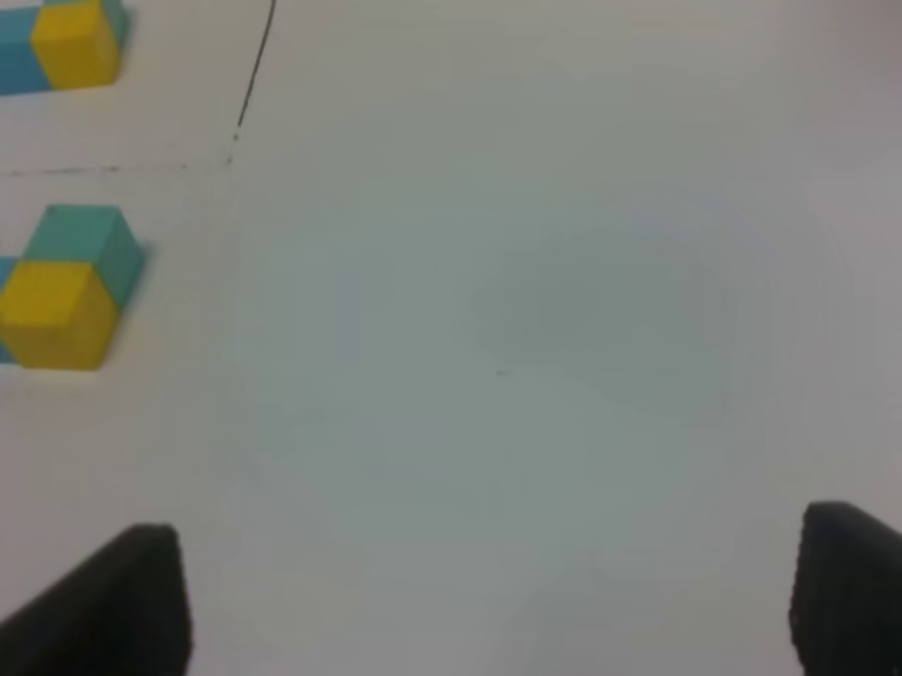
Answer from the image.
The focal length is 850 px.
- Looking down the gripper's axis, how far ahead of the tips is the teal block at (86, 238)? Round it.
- 10 inches.
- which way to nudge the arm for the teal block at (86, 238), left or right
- Left.
